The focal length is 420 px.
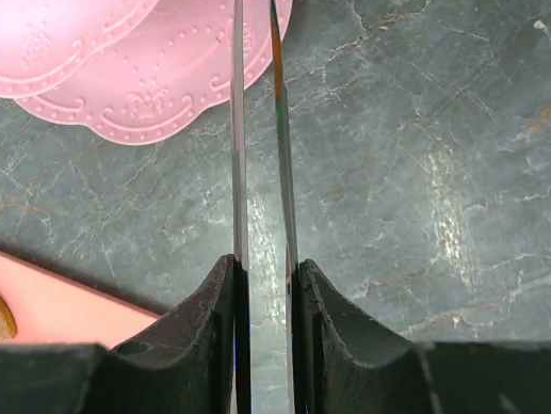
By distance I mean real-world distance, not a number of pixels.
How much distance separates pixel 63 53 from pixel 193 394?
6.87 inches

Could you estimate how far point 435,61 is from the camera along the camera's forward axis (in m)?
0.254

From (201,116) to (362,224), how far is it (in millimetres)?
135

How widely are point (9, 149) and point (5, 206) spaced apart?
0.050 metres

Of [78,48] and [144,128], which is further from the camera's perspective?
[144,128]

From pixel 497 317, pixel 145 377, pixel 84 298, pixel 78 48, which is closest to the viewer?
pixel 145 377

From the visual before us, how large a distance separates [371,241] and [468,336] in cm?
9.3

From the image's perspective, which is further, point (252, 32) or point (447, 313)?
point (447, 313)

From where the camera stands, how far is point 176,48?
0.937 feet

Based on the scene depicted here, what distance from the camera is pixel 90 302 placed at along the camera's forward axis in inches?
13.83

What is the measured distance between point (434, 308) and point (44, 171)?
318 millimetres

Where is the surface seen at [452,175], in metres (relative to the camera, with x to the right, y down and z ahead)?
(0.112, -0.020, 0.264)

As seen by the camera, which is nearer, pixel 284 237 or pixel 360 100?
pixel 360 100

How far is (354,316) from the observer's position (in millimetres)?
93

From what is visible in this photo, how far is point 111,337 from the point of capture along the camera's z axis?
0.354m

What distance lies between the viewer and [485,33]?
244 mm

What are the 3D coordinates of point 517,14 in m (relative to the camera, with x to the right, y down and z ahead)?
(0.138, -0.109, 0.239)

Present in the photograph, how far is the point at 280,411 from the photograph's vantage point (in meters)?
0.331

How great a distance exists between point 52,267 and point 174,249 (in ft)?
0.394

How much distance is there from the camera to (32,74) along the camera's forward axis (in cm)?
18.8

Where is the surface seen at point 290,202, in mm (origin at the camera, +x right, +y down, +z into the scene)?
(10, -3, 292)

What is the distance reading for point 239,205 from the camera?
301 mm

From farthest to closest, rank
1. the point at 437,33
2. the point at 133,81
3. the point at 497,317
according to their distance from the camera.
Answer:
the point at 133,81
the point at 497,317
the point at 437,33
